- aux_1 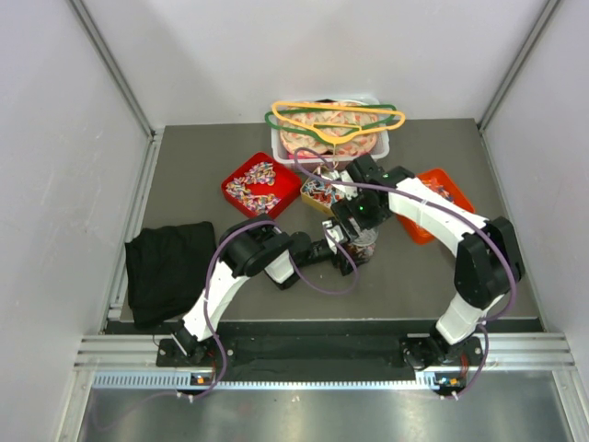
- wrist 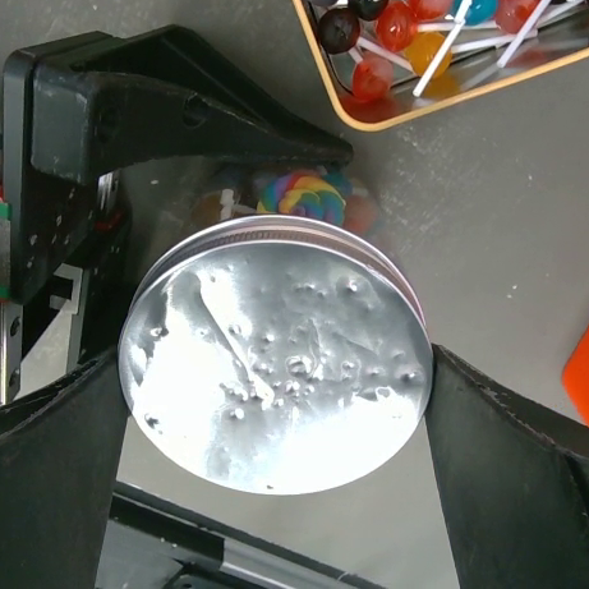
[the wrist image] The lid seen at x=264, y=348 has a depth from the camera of 13.0 centimetres.
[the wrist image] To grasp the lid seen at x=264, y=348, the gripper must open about 8.0 centimetres.
